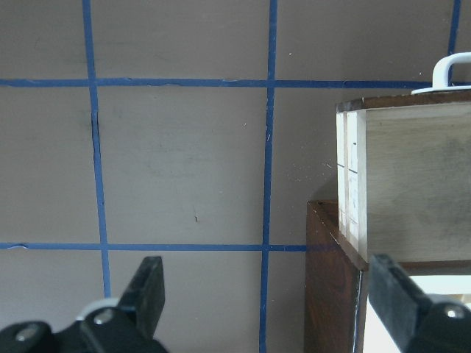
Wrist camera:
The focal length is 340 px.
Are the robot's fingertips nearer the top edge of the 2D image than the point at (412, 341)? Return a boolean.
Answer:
True.
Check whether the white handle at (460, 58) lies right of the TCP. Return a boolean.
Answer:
true
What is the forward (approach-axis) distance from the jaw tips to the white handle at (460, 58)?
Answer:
Roughly 0.184 m ahead of the tips.
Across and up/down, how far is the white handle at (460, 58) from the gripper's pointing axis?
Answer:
The gripper should go 0.184 m right and 0.111 m up.
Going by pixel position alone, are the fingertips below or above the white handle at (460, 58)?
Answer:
The fingertips appear below the white handle at (460, 58) in the camera image.
